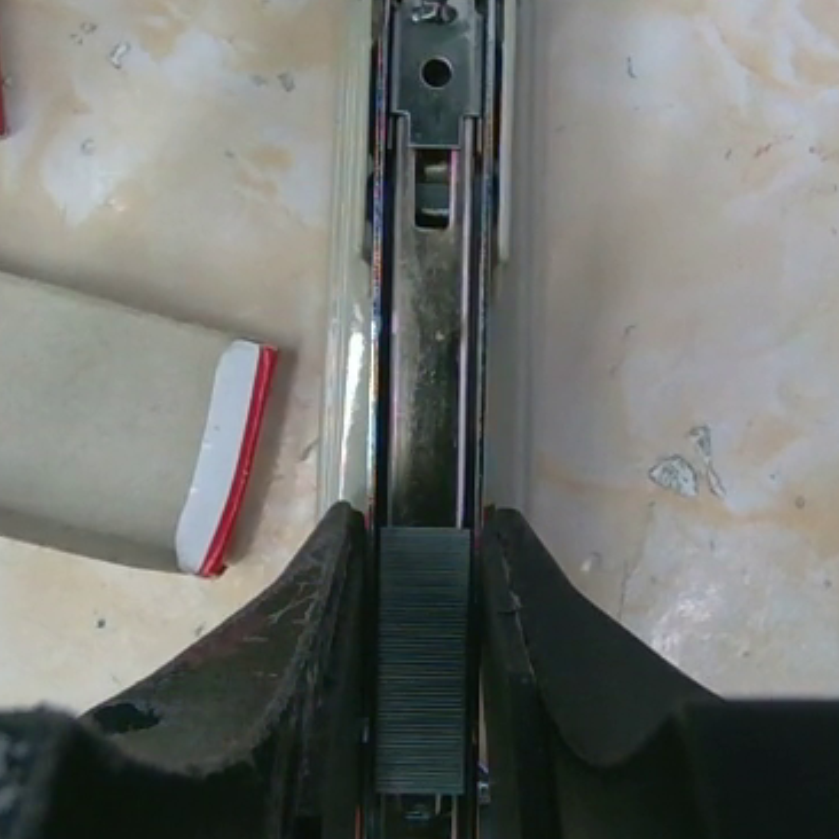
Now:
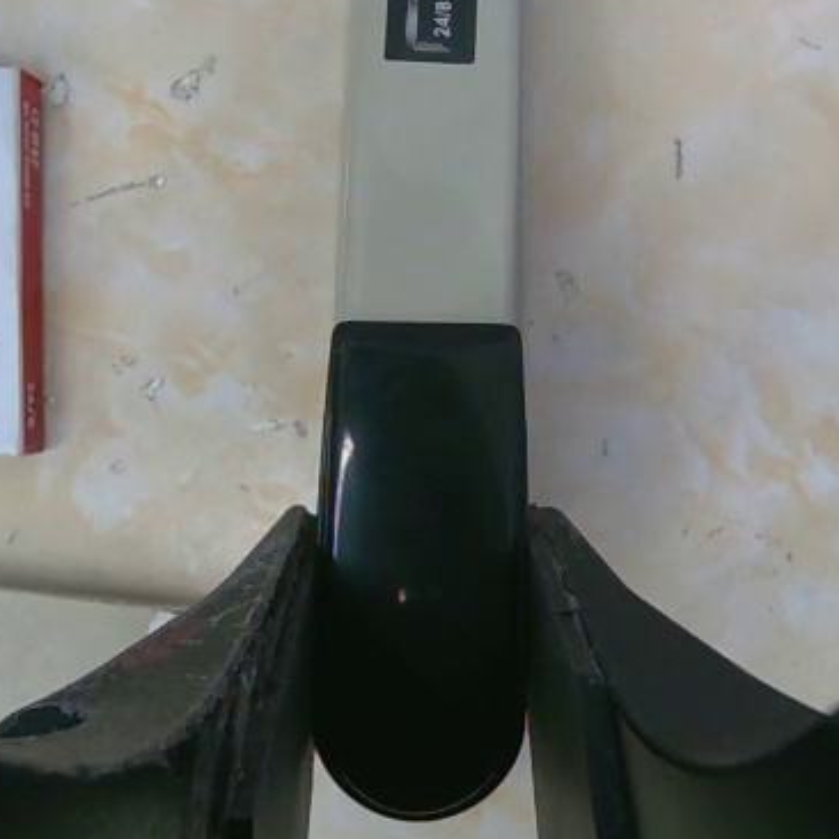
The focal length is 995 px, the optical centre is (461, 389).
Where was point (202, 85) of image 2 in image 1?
out of view
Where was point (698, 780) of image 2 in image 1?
on the gripper
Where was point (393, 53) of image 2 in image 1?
out of view
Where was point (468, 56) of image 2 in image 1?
out of view
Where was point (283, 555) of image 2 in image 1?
on the gripper
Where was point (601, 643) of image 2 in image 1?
on the gripper
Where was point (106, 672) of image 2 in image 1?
on the gripper
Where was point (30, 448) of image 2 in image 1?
out of view
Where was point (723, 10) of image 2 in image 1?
out of view
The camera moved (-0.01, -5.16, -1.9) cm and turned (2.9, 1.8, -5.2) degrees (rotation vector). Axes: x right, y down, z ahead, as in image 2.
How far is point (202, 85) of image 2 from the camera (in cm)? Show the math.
Match in image 1: out of view, so can't triangulate
Depth by eye ≈ 18.4 cm
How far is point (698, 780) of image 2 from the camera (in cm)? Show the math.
Match in image 1: it moves with the camera, so can't triangulate
Depth by eye ≈ 5.4 cm
